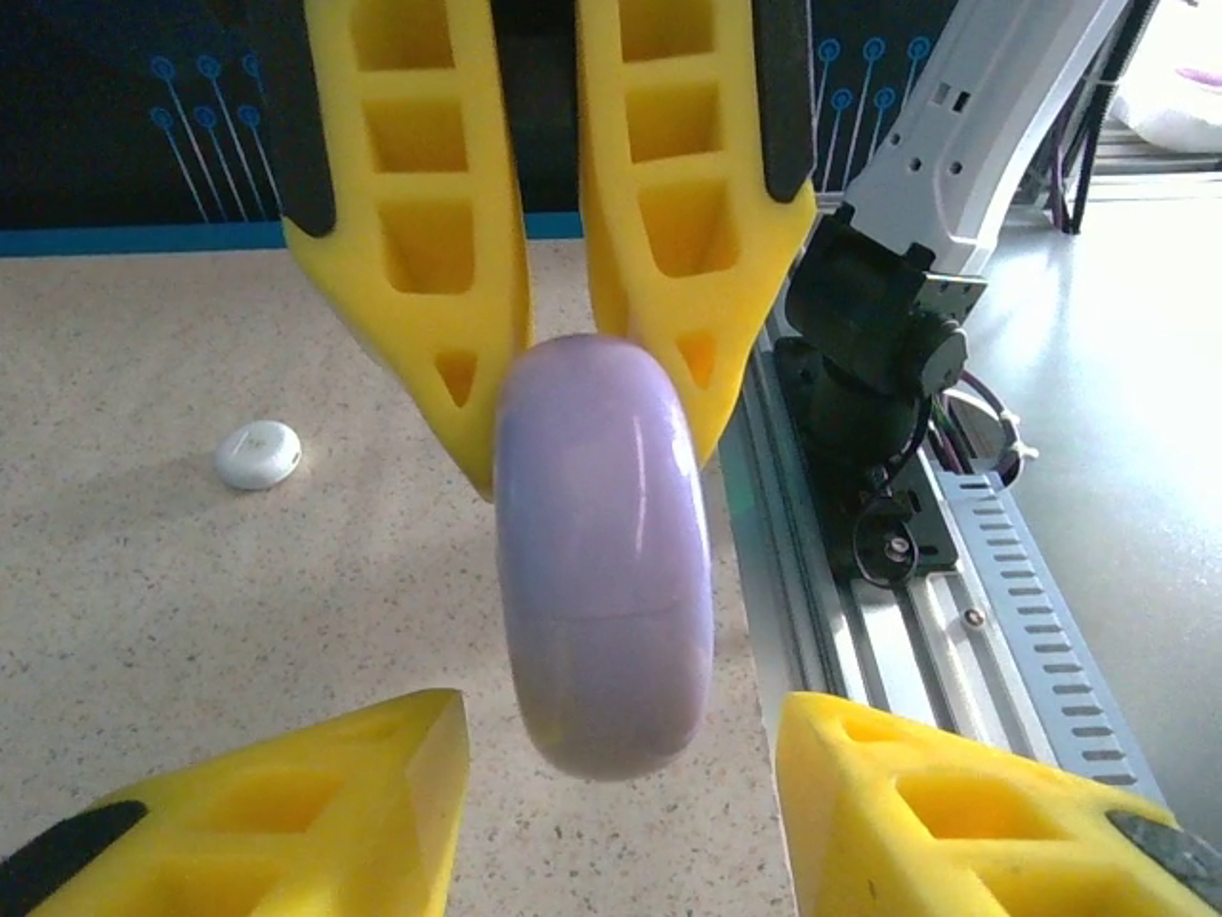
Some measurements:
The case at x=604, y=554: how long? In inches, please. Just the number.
1.7

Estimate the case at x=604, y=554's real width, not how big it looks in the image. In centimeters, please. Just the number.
1.8

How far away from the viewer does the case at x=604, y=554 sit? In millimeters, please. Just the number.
61

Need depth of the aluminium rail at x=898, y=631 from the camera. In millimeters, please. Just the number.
383

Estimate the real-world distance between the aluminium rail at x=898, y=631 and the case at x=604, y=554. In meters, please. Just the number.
0.364

